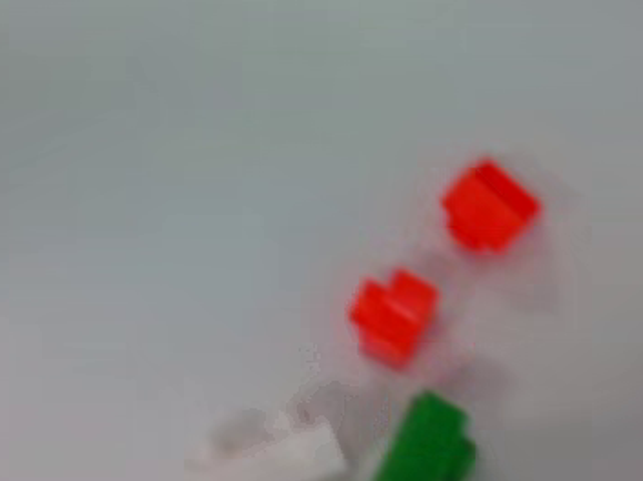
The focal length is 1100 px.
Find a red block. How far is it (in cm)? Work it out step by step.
Position in the image: (487, 203)
Opposite edges: (459, 242), (513, 178)
Apparent size = √((513 − 459)² + (242 − 178)²) = 84 px
Physical size ≈ 1.7 cm
Depth = focal length × physical size ÷ apparent size = 1100 × 1.7 ÷ 84 = 22.3 cm
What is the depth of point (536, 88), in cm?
24.0
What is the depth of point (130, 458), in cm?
21.6
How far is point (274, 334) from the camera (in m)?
0.22
